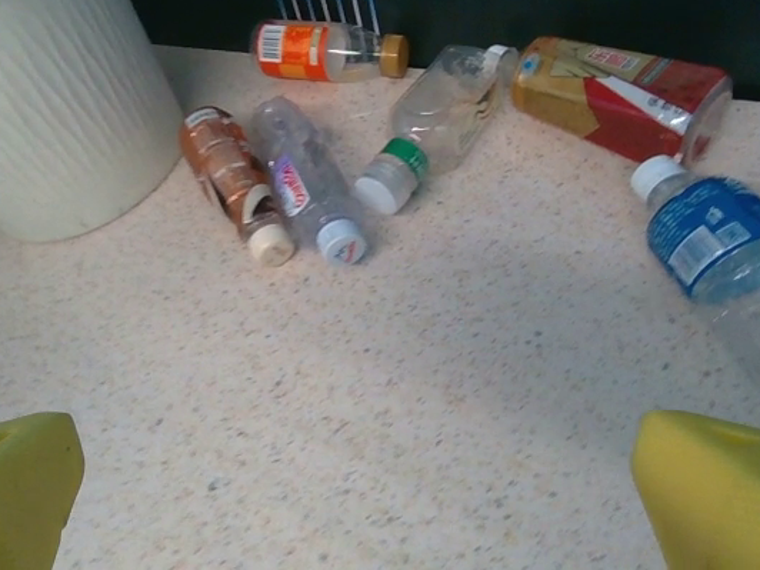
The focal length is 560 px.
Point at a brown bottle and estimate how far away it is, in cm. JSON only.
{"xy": [227, 170], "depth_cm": 45.0}
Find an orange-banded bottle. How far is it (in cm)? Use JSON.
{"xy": [317, 47], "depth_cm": 54.5}
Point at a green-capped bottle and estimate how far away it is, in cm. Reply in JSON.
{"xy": [437, 120], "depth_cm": 42.7}
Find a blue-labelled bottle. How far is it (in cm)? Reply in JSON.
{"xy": [723, 243], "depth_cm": 29.5}
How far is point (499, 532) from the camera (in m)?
0.284
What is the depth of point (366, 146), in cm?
50.6
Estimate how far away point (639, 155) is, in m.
0.394
